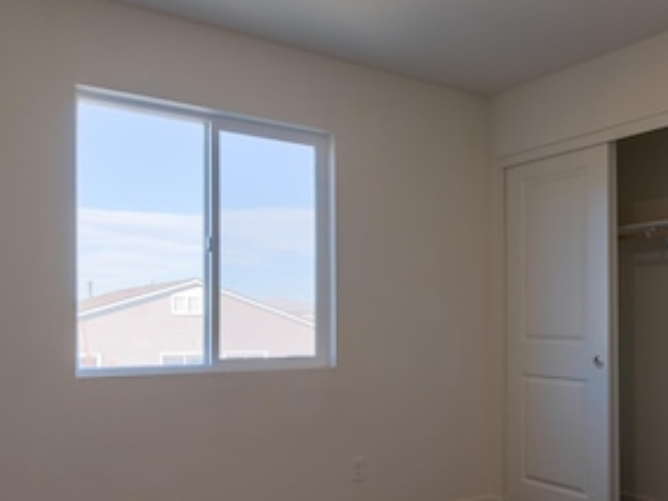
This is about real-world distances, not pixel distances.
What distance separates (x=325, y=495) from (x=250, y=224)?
143cm

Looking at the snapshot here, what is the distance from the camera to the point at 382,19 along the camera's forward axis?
3463 millimetres

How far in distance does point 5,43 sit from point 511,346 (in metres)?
2.88

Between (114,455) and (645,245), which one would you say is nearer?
(114,455)

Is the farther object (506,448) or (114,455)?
(506,448)

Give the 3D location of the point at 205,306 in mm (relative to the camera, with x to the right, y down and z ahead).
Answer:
(-591, 283, 3596)

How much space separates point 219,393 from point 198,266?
609 mm

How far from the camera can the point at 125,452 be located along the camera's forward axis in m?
3.28

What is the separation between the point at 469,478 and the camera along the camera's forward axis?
4.16 metres

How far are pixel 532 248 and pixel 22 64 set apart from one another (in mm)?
2622

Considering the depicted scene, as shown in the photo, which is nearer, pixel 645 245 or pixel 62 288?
pixel 62 288

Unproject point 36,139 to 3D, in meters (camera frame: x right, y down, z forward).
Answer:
(-1.17, -0.42, 3.26)

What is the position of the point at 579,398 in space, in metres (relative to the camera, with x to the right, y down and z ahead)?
(1.34, 0.80, 3.74)

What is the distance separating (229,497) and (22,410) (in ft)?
3.22

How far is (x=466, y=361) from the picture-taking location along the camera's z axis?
4241 mm

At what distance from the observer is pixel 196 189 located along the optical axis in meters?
3.66

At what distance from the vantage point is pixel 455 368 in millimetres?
4193

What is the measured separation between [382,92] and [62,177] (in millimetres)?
1720

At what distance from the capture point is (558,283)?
394cm

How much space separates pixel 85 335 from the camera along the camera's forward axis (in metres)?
3.33

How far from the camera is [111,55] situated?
11.3 feet
